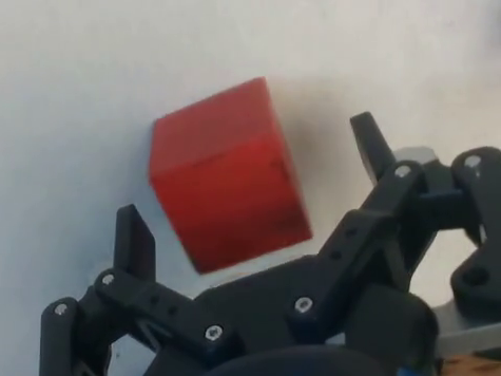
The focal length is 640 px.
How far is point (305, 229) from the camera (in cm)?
23.9
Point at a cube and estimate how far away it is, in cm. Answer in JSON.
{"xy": [229, 174], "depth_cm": 22.7}
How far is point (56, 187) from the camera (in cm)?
29.3
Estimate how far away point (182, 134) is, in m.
0.247
